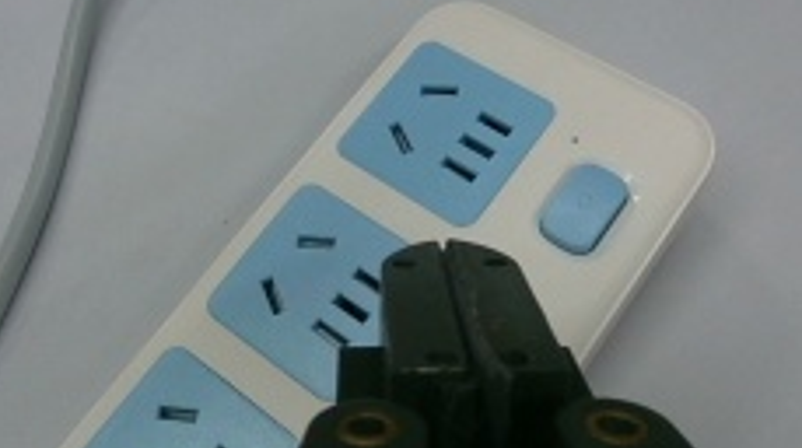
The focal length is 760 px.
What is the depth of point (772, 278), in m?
0.169
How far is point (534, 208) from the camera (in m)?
0.149
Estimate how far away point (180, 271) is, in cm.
18.8
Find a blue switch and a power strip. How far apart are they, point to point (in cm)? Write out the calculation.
Blue switch: pixel (590, 197), depth ≈ 14.7 cm
Power strip: pixel (499, 145), depth ≈ 15.5 cm
Difference across the image ≈ 2.0 cm
Depth difference = 15.5 − 14.7 = 0.8 cm
Total distance = √(difference across the image² + depth difference²) = √(2.0² + 0.8²) = 2.2 cm
